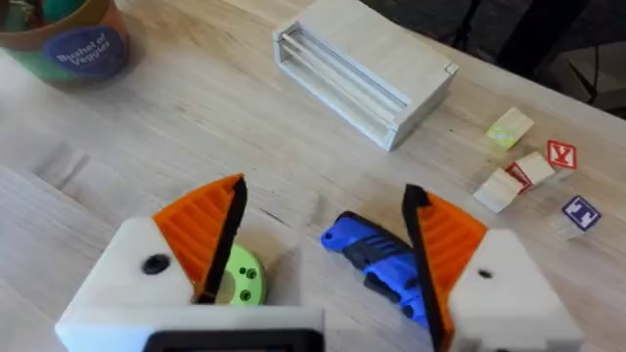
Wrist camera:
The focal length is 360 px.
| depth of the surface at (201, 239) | 14 cm |
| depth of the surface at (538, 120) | 43 cm |
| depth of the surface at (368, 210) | 37 cm |
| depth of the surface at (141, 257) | 12 cm |
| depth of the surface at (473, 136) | 41 cm |
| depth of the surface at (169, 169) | 39 cm |
